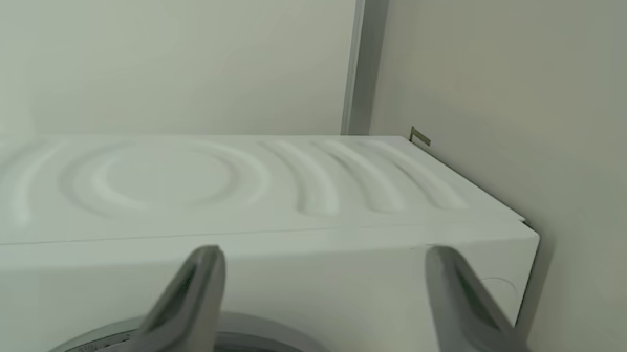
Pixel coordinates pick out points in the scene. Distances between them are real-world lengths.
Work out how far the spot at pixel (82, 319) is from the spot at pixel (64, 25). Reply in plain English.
A straight line from the spot at pixel (82, 319) to the spot at pixel (64, 25) would be 603 mm long.
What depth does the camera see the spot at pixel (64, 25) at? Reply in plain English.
The camera is separated from the spot at pixel (64, 25) by 888 mm.
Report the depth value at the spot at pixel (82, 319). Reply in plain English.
The depth of the spot at pixel (82, 319) is 475 mm.
